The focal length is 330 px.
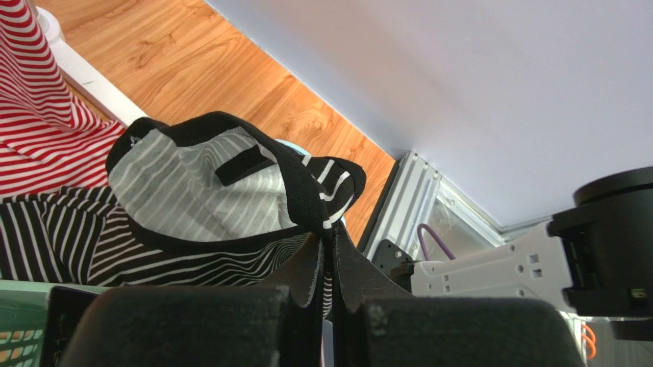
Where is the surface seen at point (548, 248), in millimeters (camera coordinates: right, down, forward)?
(149, 43, 224)

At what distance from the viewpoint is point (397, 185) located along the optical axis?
0.636 m

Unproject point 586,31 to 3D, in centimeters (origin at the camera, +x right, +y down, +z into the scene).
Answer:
(31.6, -19.2, 40.5)

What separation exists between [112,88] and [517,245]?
0.486 m

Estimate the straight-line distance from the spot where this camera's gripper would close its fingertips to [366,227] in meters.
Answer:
0.432

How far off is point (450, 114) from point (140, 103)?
1.603 ft

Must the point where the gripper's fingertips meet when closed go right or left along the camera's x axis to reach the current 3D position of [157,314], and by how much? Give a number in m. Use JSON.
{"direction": "left", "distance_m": 0.016}

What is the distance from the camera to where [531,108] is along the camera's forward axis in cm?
50.9

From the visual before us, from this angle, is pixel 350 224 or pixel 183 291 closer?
pixel 183 291

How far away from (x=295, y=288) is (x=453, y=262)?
0.283 meters

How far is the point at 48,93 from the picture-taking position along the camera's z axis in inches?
12.01

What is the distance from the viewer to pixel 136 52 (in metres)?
0.472

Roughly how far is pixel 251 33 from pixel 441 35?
0.328 meters

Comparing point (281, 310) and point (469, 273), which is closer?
point (281, 310)

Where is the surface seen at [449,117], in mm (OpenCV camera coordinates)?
(210, -123, 584)

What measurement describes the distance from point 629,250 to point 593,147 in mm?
431

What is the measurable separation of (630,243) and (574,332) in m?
0.734

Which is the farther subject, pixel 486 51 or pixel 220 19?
pixel 220 19

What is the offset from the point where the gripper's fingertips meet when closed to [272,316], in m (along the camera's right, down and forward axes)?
(-0.005, -0.006, -0.116)

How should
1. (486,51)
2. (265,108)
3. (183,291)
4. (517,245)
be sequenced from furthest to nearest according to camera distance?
(265,108), (486,51), (517,245), (183,291)

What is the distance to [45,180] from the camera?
1.154 ft

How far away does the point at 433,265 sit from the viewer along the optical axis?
352 millimetres

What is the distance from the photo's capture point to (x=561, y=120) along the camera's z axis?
50.4 centimetres

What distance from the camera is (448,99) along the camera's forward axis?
558 mm

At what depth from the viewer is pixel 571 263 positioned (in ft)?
0.685

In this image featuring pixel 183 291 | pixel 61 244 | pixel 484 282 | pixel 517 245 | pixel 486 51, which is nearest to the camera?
pixel 183 291

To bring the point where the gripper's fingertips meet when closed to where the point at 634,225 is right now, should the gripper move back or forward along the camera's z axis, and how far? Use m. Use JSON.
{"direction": "forward", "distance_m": 0.029}
